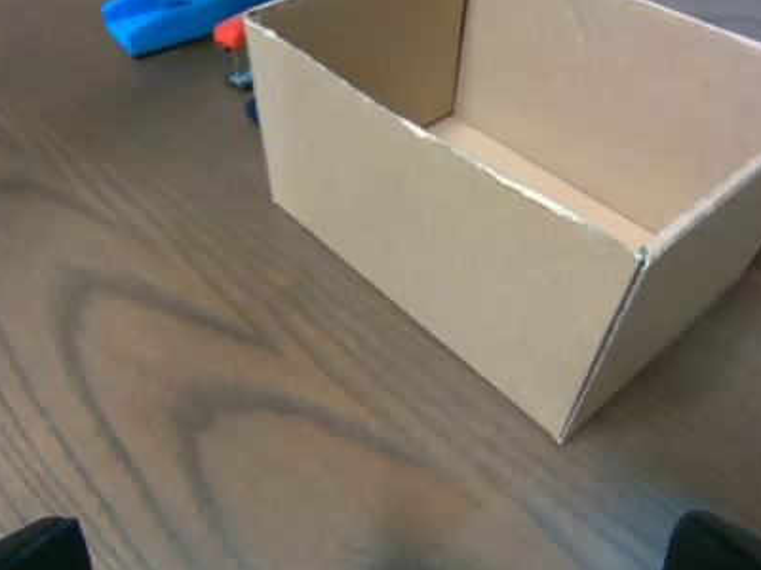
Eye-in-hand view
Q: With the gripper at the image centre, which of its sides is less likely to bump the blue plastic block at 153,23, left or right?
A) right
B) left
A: A
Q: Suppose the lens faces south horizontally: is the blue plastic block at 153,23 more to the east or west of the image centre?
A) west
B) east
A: B
